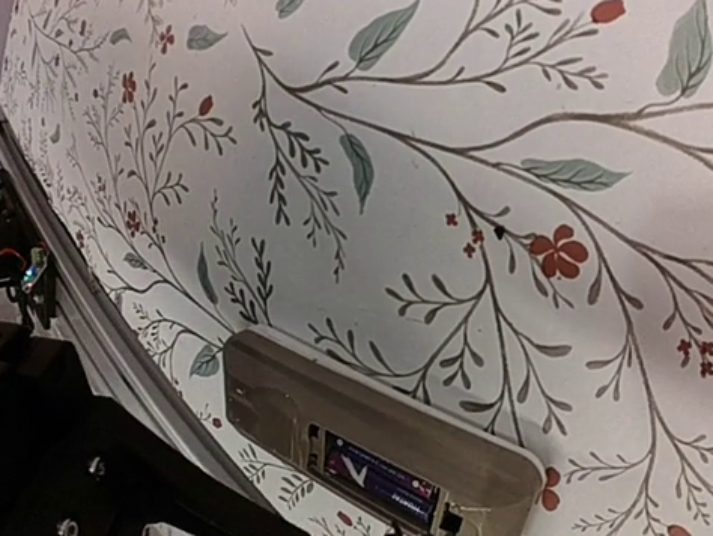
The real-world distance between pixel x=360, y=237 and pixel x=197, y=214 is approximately 0.096m.
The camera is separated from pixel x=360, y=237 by 0.172m.
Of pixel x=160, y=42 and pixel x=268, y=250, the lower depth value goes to pixel x=268, y=250.
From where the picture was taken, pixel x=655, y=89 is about 0.107m away.
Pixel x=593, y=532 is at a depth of 0.133m.
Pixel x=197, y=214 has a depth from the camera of 0.231m.
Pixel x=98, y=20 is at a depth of 0.282m.
